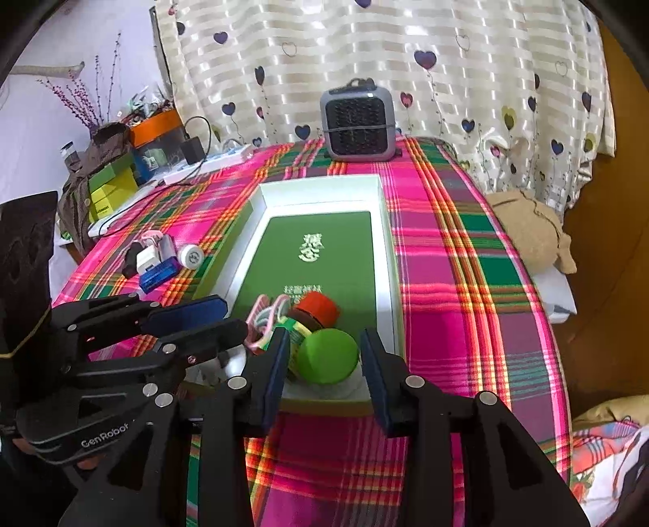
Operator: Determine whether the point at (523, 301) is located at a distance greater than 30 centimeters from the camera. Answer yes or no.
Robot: no
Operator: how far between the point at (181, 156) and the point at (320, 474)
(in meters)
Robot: approximately 1.017 meters
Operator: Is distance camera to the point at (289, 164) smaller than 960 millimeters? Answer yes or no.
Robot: yes
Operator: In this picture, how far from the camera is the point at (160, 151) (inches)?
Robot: approximately 26.0 inches
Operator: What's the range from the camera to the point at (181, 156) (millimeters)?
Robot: approximately 766 millimeters
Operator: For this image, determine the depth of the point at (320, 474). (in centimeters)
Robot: approximately 10.5 centimeters
